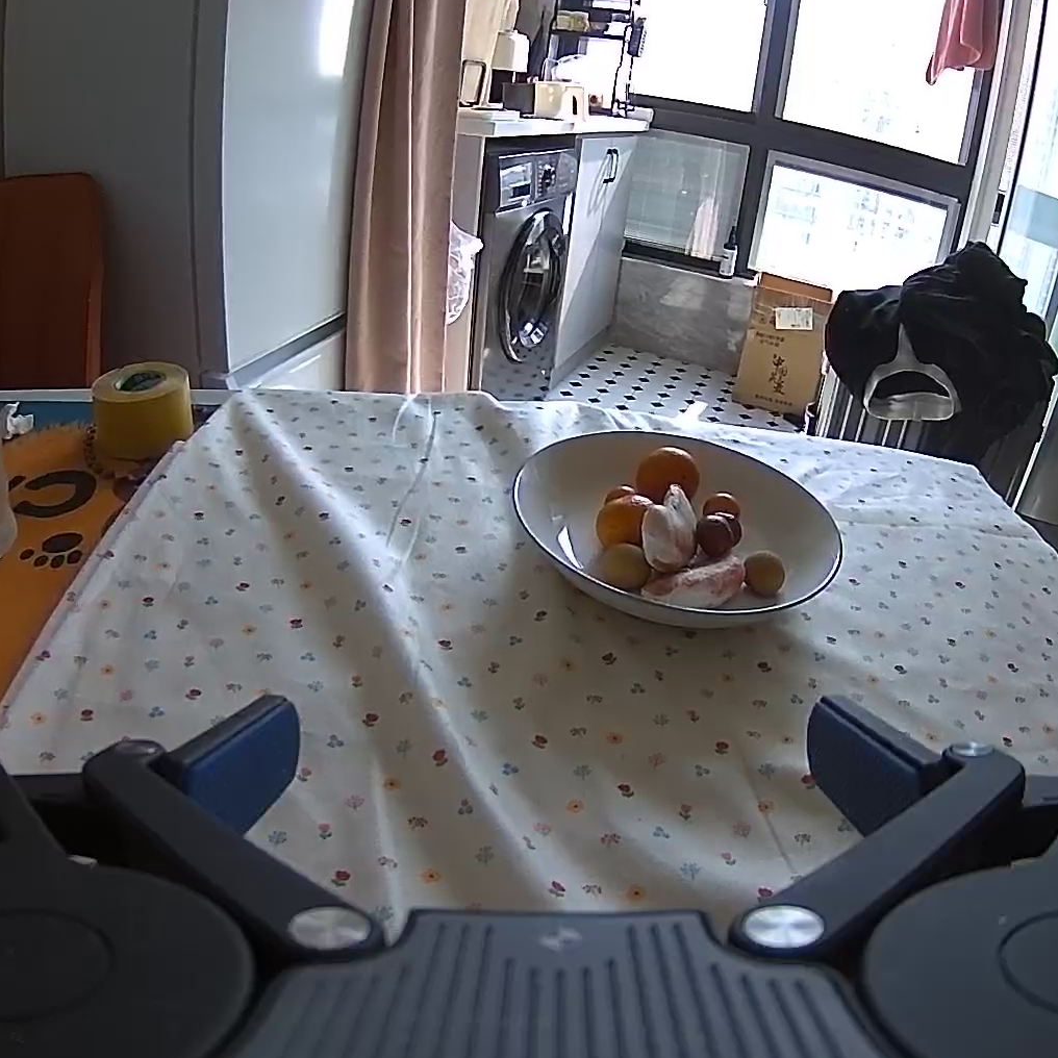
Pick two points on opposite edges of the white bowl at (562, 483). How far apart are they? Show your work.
Real span ≈ 20.4 cm
Edge pixels: (513, 498), (840, 563)
Span in pixels = sqrt((840 - 513)^2 + (563 - 498)^2) = 333 px
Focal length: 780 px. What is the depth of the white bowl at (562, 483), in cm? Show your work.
Distance = focal length * real span / span in pixels = 780 * 20.4 / 333 = 47.8 cm
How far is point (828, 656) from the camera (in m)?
0.428
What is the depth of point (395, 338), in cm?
137.6
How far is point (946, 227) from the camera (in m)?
2.535
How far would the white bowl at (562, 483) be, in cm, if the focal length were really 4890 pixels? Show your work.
Distance = focal length * real span / span in pixels = 4890 * 20.4 / 333 = 299.6 cm
